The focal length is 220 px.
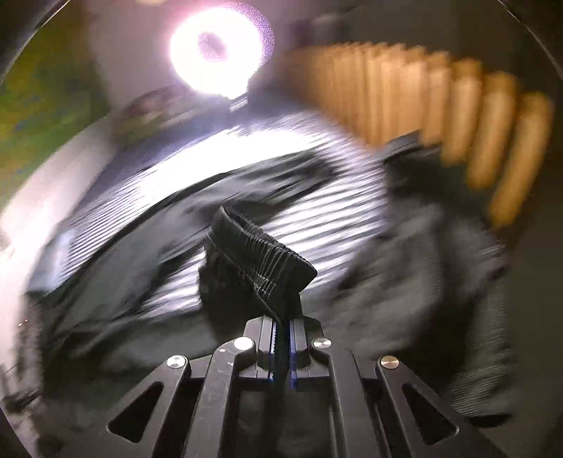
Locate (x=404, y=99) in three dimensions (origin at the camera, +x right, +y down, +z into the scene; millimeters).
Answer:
(223, -262, 282)

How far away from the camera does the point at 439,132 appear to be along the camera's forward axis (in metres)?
0.24

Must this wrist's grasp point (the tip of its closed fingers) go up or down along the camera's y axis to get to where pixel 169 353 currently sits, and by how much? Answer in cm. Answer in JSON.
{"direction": "down", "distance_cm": 10.4}

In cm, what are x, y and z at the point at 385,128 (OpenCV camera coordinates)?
(22.7, -25.1, 38.8)

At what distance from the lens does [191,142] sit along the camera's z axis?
0.81 m

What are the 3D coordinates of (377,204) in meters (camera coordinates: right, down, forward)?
(0.177, -0.072, 0.370)

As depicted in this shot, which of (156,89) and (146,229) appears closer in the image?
(146,229)

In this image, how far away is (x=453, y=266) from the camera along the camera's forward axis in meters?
0.18

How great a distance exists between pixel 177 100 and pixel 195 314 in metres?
1.41

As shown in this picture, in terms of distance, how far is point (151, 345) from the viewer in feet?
0.76

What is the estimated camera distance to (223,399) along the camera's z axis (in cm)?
4.8

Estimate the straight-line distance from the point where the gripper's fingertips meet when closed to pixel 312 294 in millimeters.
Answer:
166

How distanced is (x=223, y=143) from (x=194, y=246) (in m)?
0.49

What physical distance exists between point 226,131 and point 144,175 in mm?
378

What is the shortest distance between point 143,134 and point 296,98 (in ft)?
3.52

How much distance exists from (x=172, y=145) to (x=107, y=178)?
1.614 feet

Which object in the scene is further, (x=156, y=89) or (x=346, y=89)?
(x=156, y=89)

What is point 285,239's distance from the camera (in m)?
0.36

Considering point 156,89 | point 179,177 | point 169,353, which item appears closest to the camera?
point 169,353

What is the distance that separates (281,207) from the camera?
0.40 meters

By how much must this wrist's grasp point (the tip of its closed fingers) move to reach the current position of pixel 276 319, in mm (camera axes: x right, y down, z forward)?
(-4, -1, -31)

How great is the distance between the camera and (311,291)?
0.960 feet

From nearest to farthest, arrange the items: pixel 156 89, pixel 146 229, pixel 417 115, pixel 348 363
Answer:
pixel 348 363 < pixel 417 115 < pixel 146 229 < pixel 156 89

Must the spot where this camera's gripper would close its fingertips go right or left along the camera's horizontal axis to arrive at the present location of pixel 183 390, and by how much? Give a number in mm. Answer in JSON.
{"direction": "left", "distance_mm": 33}

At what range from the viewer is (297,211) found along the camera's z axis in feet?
1.30

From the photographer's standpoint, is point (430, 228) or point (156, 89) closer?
point (430, 228)

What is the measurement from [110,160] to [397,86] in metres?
1.90
